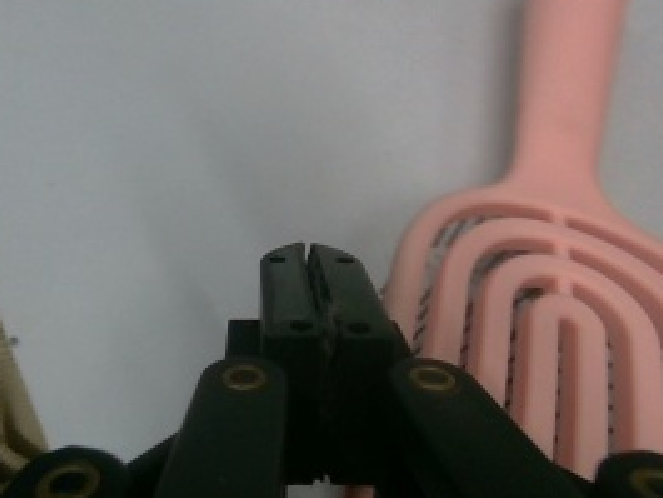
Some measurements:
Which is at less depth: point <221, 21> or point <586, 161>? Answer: Point <586, 161>
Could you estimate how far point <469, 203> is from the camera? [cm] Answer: Roughly 12.6cm
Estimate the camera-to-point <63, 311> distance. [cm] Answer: Roughly 12.8cm
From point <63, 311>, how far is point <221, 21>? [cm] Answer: Roughly 11.1cm
